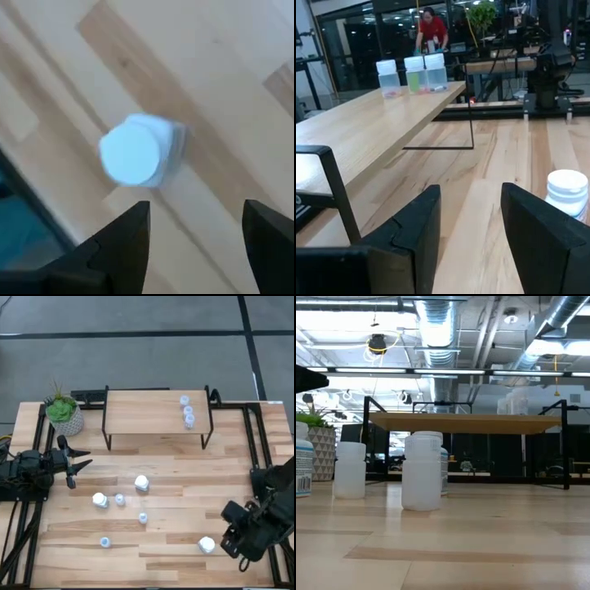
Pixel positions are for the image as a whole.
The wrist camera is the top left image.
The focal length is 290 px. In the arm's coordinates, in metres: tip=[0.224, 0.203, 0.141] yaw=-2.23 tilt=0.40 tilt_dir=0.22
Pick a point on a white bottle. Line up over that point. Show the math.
White bottle: at (138, 152)
Where the gripper would land: (234, 167)
Offset right in the picture ≈ -0.049 m
Offset up in the picture ≈ 0.018 m
Picture right, in the arm's axes = (cos(yaw), sin(yaw)) = (cos(-2.23), sin(-2.23)) = (-0.612, -0.790)
Picture up, in the arm's axes = (-sin(yaw), cos(yaw)) = (0.790, -0.612)
Move = offset right × picture right + offset up × picture up = -0.049 × (-0.612, -0.790) + 0.018 × (0.790, -0.612) = (0.044, 0.028) m
New position = tip + move = (0.224, 0.203) + (0.044, 0.028) = (0.268, 0.231) m
Distance to move = √(0.044² + 0.028²) = 0.052 m
Lined up before moving (within 0.02 m)? 0.052 ≥ 0.02, so no
